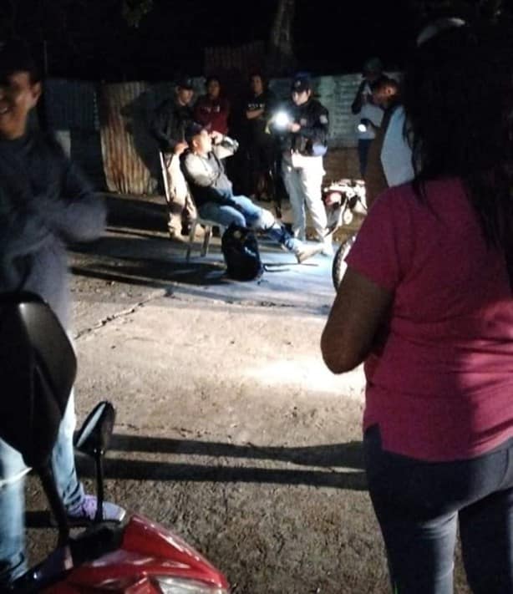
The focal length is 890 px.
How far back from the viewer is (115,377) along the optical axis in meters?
5.62

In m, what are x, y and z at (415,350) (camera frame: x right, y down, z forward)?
(0.33, 0.11, 1.85)

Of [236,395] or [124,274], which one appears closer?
[236,395]

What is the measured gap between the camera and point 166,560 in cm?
187

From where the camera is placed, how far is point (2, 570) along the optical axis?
284 cm

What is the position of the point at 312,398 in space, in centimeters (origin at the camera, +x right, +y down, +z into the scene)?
(33, 60, 528)

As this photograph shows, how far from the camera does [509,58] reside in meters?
1.75

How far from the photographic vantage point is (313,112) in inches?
383

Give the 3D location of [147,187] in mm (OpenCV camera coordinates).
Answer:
(-1709, -1716, 13930)

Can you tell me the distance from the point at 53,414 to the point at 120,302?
5.98 m

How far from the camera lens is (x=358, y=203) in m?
9.04

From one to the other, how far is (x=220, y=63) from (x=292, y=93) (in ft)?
15.5

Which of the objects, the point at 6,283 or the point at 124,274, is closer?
the point at 6,283

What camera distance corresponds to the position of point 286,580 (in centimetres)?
344

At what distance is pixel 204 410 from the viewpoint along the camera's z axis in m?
5.08

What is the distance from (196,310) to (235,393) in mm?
1966

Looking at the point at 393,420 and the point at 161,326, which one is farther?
the point at 161,326

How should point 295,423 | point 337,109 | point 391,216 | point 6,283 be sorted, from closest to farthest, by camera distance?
point 391,216
point 6,283
point 295,423
point 337,109

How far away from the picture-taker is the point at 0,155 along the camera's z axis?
2.91 meters

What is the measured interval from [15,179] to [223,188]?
5786 millimetres

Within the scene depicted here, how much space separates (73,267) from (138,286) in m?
1.08

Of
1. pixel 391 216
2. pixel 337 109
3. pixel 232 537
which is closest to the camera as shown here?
pixel 391 216

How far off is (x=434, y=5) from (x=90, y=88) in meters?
12.9
